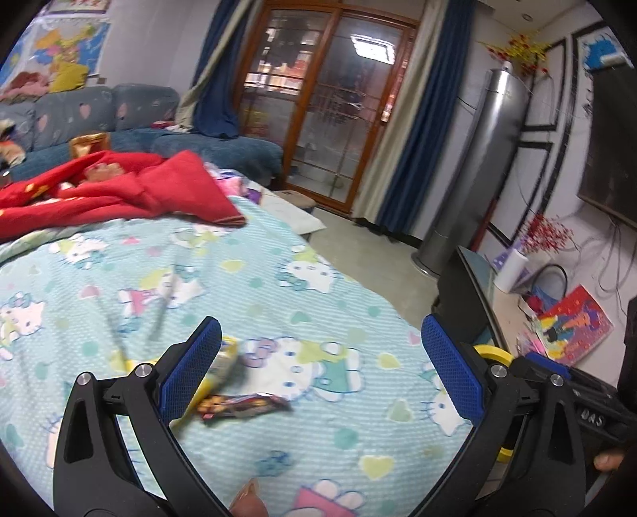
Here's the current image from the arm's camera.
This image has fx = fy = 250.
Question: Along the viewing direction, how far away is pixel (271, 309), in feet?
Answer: 1ft

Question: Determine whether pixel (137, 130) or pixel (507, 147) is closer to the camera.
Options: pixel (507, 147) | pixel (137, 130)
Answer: pixel (507, 147)

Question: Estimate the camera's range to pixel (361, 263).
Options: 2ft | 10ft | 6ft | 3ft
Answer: 6ft

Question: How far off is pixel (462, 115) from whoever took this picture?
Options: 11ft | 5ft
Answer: 5ft

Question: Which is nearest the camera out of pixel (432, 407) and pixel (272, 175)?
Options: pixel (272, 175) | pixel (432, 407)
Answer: pixel (432, 407)

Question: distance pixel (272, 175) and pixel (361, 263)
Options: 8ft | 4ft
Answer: 4ft

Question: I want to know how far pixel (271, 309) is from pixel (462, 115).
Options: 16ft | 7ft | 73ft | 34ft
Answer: 7ft

